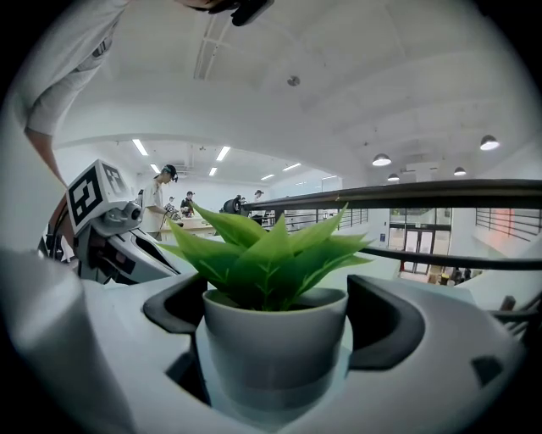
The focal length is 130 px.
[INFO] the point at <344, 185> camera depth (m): 4.78
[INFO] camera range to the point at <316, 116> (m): 3.04
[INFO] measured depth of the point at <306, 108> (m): 2.75
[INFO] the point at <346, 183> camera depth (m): 4.88
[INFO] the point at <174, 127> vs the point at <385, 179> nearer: point at <174, 127>
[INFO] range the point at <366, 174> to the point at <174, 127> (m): 7.93
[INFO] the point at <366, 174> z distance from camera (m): 5.88
